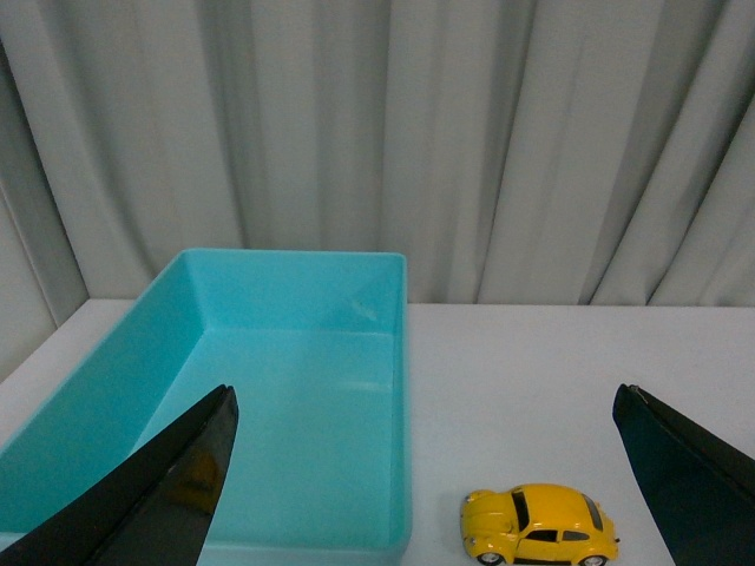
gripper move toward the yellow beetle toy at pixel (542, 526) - 9.9 centimetres to the right, 21.7 centimetres down and 10.9 centimetres forward
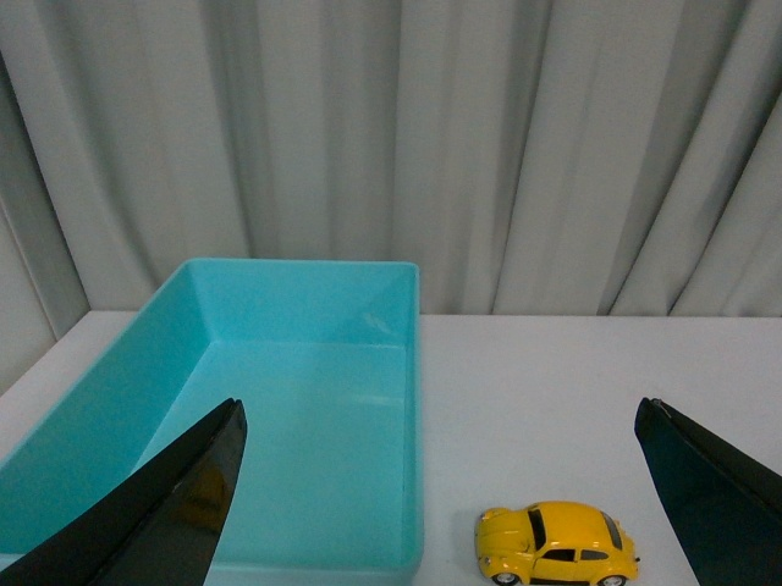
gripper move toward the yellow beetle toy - 9.6 centimetres to the right, 21.7 centimetres down and 10.9 centimetres forward
